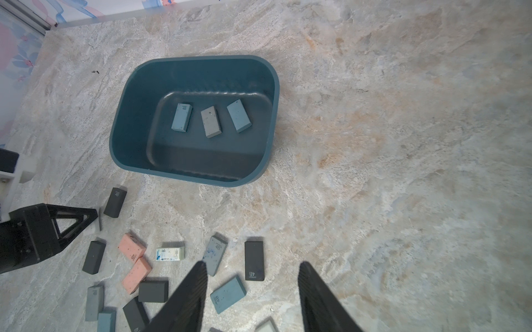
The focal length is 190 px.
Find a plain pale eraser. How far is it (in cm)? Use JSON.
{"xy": [141, 269], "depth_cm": 28.3}
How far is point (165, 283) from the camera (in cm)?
27.2
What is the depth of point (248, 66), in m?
0.25
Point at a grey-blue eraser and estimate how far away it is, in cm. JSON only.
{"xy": [230, 293], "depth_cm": 24.5}
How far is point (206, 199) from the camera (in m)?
0.29
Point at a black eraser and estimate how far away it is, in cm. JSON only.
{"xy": [253, 247], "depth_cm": 25.1}
